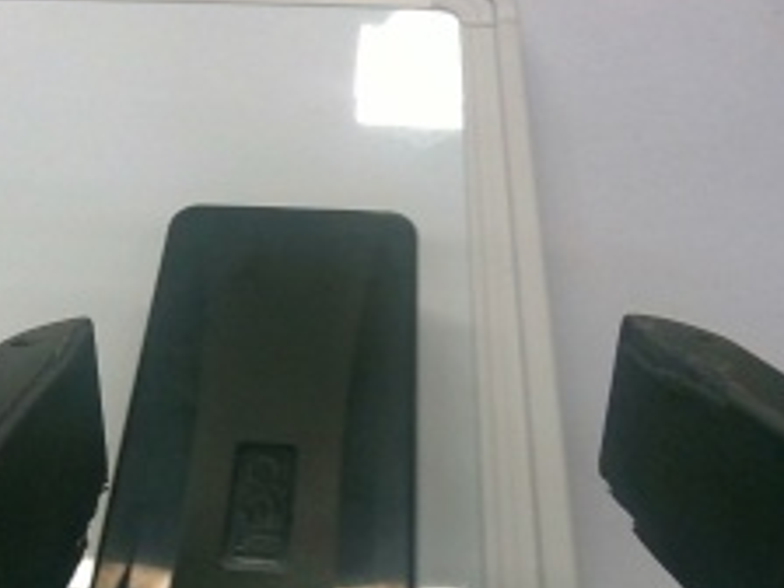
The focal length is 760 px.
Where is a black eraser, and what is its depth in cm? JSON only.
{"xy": [267, 481], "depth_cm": 12.2}
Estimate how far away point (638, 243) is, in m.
0.190
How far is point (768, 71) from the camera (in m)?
0.224
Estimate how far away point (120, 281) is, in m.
0.182
